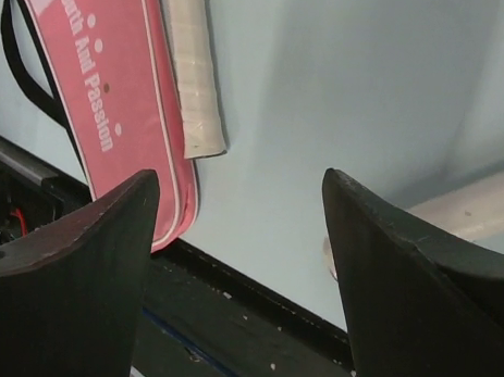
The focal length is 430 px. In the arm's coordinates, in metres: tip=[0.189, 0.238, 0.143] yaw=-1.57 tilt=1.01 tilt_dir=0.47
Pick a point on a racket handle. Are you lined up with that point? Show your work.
Racket handle: pixel (191, 50)
Going straight down, the gripper lands at: (367, 153)
Gap right in the picture ≈ -0.116 m
Gap up in the picture ≈ 0.068 m
Picture right, in the arm's axes = (cos(yaw), sin(yaw)) = (cos(-1.57), sin(-1.57)) = (0.001, -1.000)
Picture up, in the arm's axes = (-sin(yaw), cos(yaw)) = (1.000, 0.001)
Move = gap right × picture right + gap up × picture up = -0.116 × (0.001, -1.000) + 0.068 × (1.000, 0.001) = (0.068, 0.116) m
Goal = tip + move = (0.189, 0.238) + (0.068, 0.116) = (0.257, 0.354) m
Length of the move = √(0.068² + 0.116²) = 0.134 m
Lined up (within 0.02 m)? 0.134 ≥ 0.02, so no
